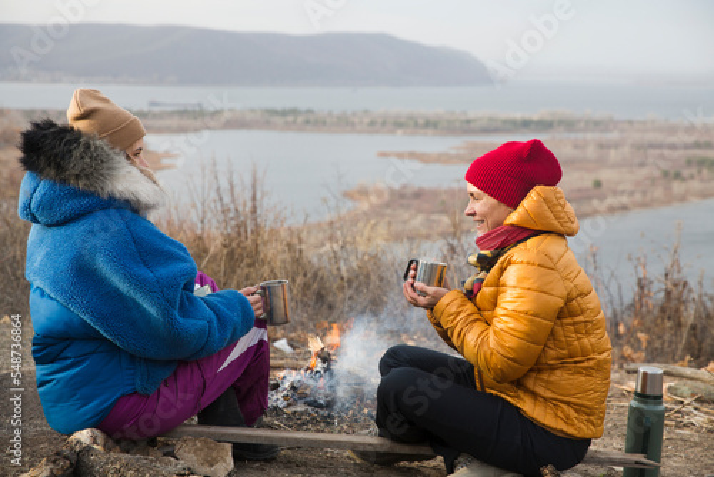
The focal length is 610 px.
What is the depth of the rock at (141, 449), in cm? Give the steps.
Edges: (118, 441), (166, 446)
Real size ≈ 19.9 cm
Apparent size = sqrt((166 - 118)^2 + (446 - 441)^2) = 48 px
Distance from the camera = focal length * real size / apparent size = 610 * 19.9 / 48 = 252.9 cm
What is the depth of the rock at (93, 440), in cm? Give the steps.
Edges: (67, 444), (116, 443)
Real size ≈ 18.6 cm
Apparent size = sqrt((116 - 67)^2 + (444 - 443)^2) = 49 px
Distance from the camera = focal length * real size / apparent size = 610 * 18.6 / 49 = 231.6 cm
